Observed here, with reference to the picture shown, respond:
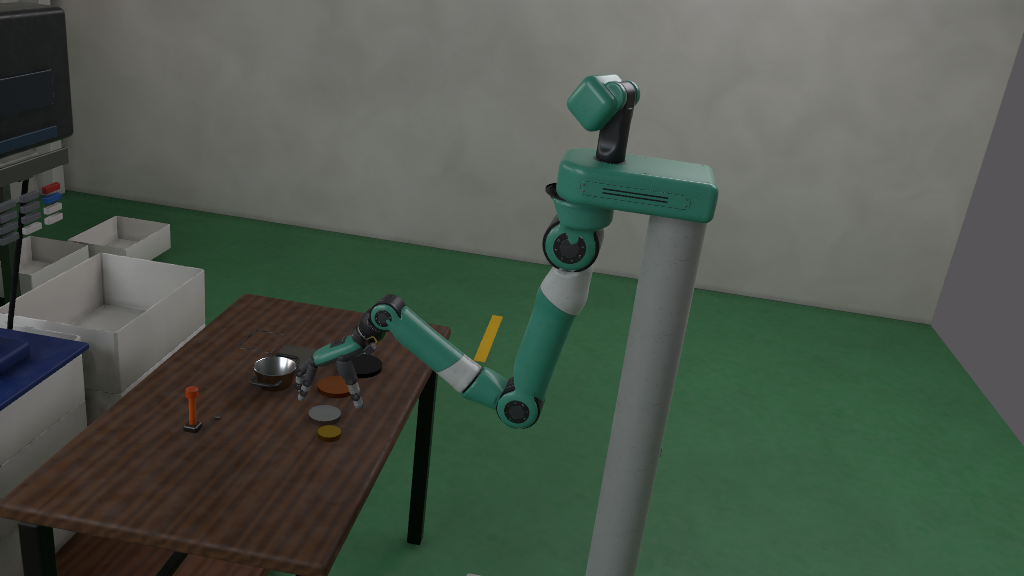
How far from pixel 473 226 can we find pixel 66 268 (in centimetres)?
243.9

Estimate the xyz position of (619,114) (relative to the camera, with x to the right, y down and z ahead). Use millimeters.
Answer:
(214, -345, 1746)

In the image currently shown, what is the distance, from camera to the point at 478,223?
5818mm

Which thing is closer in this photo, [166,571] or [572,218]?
[572,218]

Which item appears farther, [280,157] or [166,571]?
[280,157]

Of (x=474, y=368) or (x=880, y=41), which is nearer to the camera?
(x=474, y=368)

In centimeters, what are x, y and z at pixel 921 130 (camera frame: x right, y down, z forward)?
(243.5, -93.7, 521.8)

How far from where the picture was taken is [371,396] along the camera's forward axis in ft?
7.700

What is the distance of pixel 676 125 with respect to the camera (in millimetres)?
5411

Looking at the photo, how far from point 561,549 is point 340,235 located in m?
3.376

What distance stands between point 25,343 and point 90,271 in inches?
33.64

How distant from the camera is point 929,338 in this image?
5421 mm

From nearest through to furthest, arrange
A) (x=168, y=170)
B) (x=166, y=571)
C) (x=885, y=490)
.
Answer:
1. (x=166, y=571)
2. (x=885, y=490)
3. (x=168, y=170)

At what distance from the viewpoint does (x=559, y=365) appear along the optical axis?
4494 millimetres

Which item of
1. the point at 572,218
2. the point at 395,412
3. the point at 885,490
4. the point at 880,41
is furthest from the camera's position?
the point at 880,41

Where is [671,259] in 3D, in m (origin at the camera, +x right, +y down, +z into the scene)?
(0.327, -0.058, 1.800)

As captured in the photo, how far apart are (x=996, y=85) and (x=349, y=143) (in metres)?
3.931

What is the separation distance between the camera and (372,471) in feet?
6.659

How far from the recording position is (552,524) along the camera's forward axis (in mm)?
3260

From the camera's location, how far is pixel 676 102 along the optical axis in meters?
5.362

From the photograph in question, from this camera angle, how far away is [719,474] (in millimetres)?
3708

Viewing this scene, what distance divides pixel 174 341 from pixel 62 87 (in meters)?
1.102

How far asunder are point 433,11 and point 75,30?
7.885 ft
